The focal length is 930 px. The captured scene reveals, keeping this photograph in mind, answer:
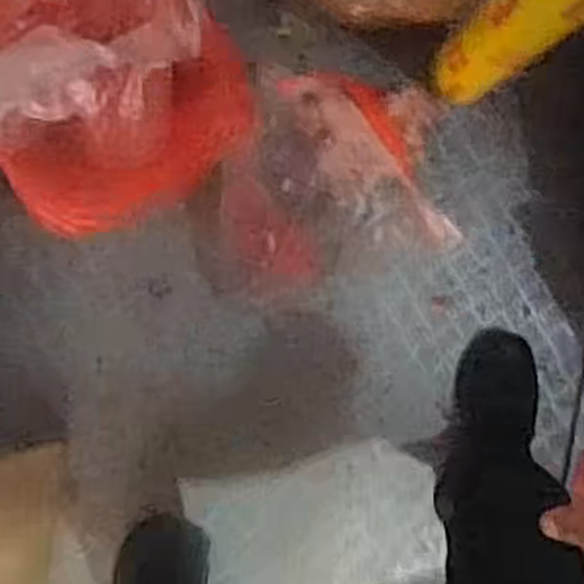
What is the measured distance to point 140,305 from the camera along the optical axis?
1.284 metres

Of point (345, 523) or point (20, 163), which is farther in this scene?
point (345, 523)

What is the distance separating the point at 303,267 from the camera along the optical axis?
120.9cm

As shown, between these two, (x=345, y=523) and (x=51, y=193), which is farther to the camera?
(x=345, y=523)

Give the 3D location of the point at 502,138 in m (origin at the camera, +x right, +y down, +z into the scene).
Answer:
(0.282, -0.206, 1.222)

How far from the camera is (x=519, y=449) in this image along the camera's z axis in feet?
4.110

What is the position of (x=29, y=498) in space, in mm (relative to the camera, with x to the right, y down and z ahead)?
(-305, 240, 1165)

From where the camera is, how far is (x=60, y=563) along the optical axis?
1238mm

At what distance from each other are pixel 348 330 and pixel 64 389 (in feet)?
1.236

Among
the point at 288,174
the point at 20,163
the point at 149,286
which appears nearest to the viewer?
the point at 20,163

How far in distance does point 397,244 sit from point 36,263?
0.468m

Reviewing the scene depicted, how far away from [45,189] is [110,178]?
0.070 m

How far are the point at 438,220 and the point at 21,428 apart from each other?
23.43 inches

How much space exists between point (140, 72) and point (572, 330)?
67.5cm

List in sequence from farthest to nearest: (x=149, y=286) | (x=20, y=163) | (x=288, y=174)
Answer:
1. (x=149, y=286)
2. (x=288, y=174)
3. (x=20, y=163)

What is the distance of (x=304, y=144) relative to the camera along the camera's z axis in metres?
1.149

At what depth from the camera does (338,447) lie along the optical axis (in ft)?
4.167

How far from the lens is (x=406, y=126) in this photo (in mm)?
1193

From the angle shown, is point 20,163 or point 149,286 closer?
point 20,163

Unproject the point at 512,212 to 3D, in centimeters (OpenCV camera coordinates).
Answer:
(29.9, -10.7, 124.1)

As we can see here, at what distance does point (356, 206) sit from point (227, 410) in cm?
33.2

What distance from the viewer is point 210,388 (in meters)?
1.285

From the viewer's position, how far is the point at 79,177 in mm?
1051
